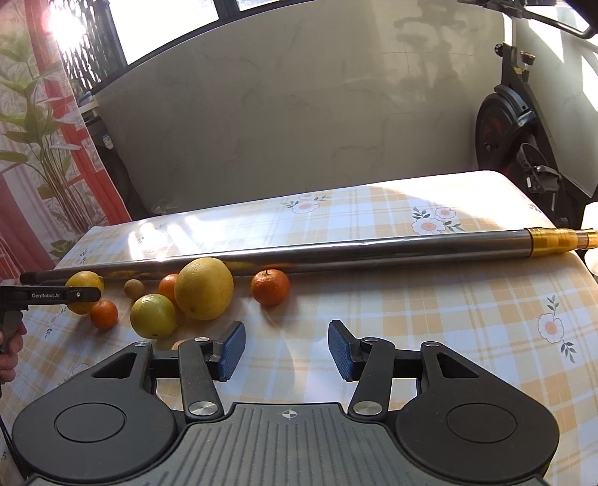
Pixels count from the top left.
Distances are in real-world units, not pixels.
The segment joining the spot at pixel (348, 359) and the spot at pixel (478, 298) has a length of 18 cm.
Looking through the camera, the spot at pixel (478, 298) is about 20 cm away.
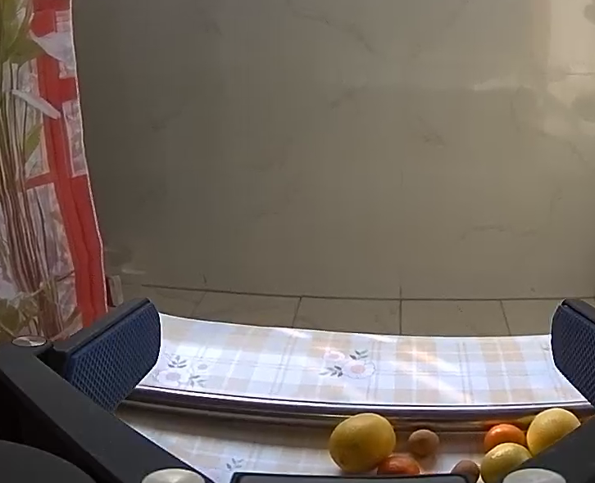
The segment joining the spot at pixel (554, 63) and the spot at pixel (548, 313) has a length of 73 cm.
Looking through the camera, the spot at pixel (554, 63) is about 147 cm away.
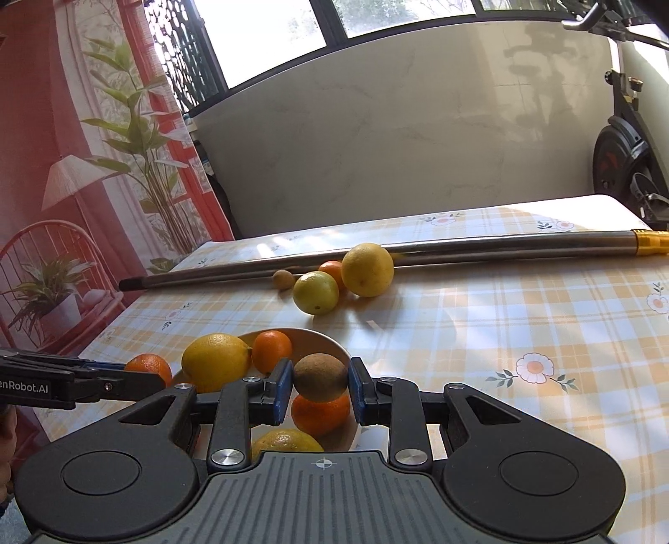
The segment joining the spot at pixel (483, 381) and the spot at pixel (308, 226) has a length of 159 cm.
Looking through the camera, the spot at pixel (299, 153) is about 149 cm away.
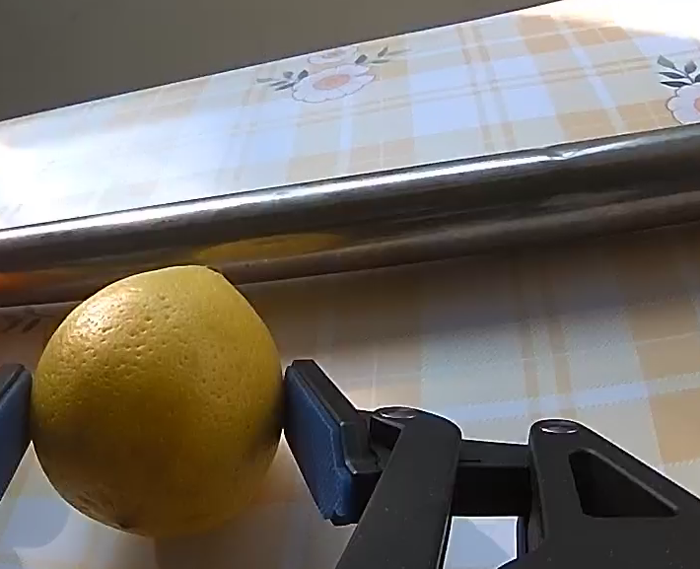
The segment joining the spot at pixel (586, 535) and the spot at pixel (244, 555) has a length of 11 cm.
Looking through the camera, the spot at pixel (369, 138) is about 29 cm away.
